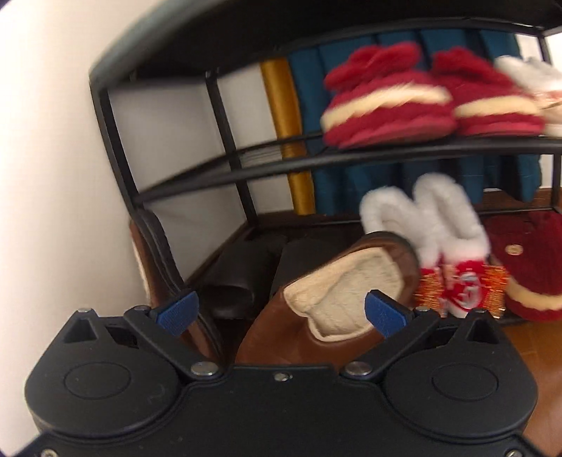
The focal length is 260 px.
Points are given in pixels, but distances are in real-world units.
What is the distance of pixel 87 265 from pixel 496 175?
817 mm

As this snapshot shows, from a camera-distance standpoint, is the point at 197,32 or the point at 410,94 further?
the point at 197,32

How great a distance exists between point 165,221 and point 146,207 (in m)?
0.06

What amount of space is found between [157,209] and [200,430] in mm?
450

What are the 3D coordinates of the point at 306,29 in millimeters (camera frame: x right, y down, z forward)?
(37, -340, 343)

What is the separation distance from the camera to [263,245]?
449 millimetres

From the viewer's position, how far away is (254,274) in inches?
15.48

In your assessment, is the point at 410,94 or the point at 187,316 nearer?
the point at 187,316

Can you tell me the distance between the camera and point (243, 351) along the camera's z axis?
288 mm

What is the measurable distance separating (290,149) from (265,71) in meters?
0.19

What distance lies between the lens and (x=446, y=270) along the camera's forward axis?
10.84 inches

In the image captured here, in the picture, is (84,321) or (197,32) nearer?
(84,321)

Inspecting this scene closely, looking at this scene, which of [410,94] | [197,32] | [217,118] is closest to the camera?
[410,94]

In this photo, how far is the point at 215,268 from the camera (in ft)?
1.41

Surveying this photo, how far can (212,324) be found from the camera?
1.071 ft

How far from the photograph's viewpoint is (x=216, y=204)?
58.5cm

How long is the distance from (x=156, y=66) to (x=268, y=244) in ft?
1.15

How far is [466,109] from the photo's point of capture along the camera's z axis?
16.8cm

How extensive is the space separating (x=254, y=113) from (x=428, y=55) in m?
0.42

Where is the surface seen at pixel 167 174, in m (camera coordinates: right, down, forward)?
(-0.221, -0.111, 0.453)

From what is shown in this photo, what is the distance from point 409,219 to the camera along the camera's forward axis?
33.8cm

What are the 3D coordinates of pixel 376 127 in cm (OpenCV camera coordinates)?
(6.2, -7.2, 16.1)

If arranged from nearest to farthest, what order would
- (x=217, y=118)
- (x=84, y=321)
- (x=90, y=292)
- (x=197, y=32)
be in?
(x=84, y=321) → (x=197, y=32) → (x=90, y=292) → (x=217, y=118)
